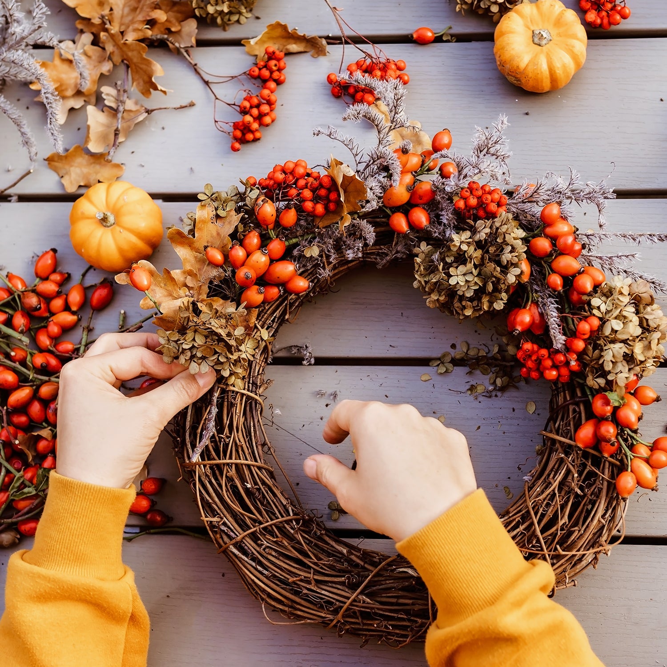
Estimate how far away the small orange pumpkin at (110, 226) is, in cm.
75.7
